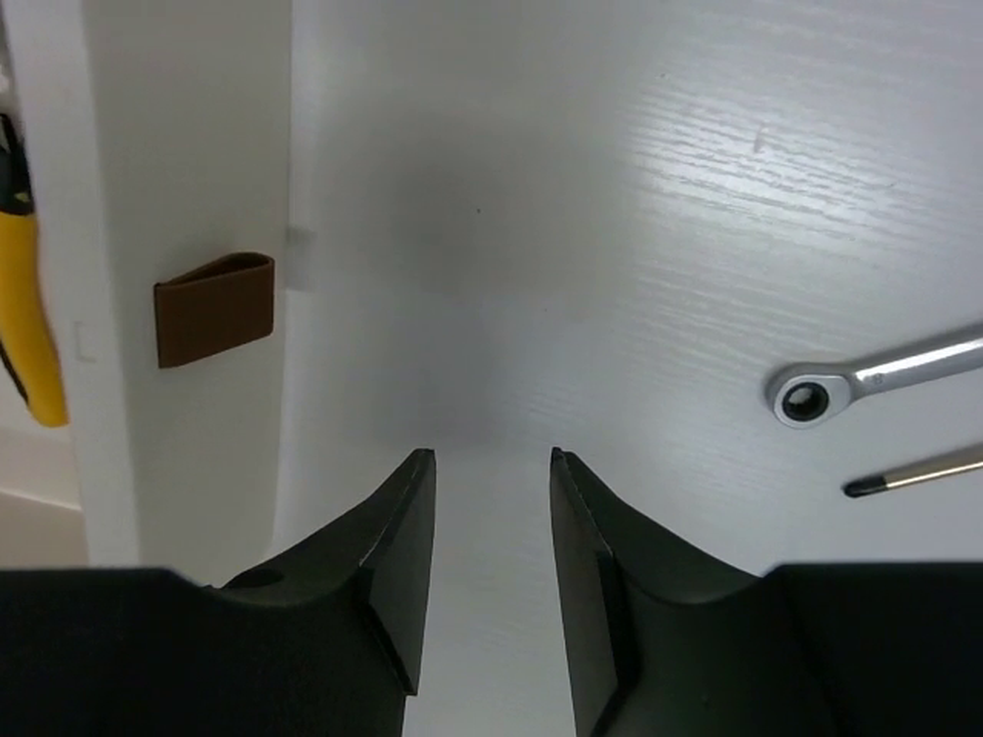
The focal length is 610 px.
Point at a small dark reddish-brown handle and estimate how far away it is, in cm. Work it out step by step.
Location: (217, 306)
Endpoints: (200, 265), (228, 348)
Size in pixels = sqrt((228 - 200)^2 + (348 - 265)^2) = 88 px
True size: about 2.0 cm
Depth = focal length * true size / size in pixels = 610 * 2.0 / 88 = 13.9 cm
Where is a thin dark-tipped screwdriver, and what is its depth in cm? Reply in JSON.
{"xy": [913, 470], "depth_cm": 18.7}
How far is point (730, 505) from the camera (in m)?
0.200
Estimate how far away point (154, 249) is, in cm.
12.1
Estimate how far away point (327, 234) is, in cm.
17.9
